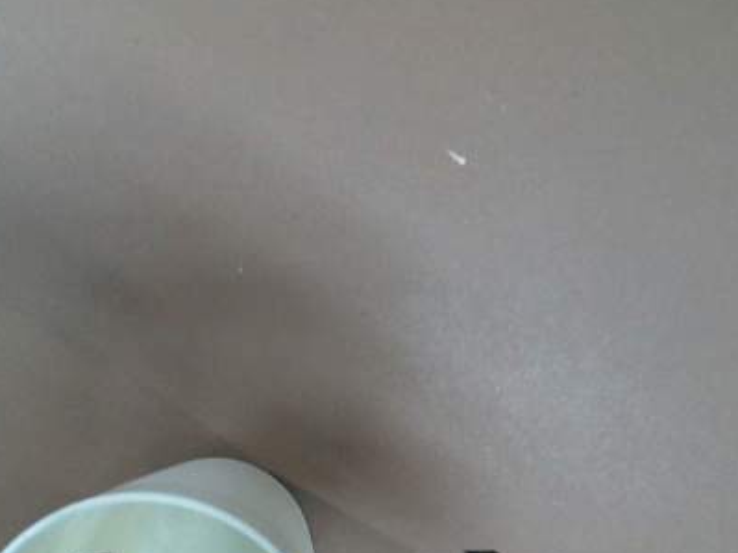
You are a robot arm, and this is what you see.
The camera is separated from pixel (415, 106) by 219 millimetres.
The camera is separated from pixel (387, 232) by 217 millimetres.
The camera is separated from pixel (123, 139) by 216 millimetres.
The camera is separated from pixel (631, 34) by 221 millimetres.
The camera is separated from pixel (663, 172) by 220 millimetres.
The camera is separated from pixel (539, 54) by 220 millimetres.
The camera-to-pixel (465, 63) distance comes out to 220 millimetres.
